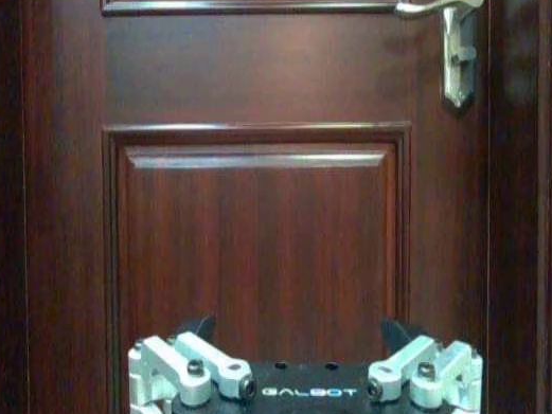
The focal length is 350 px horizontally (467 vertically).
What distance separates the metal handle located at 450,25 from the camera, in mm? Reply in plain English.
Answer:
About 501 mm from the camera.
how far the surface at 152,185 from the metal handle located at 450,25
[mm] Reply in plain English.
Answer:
My estimate is 479 mm.
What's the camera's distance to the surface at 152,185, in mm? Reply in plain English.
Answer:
That's 527 mm.
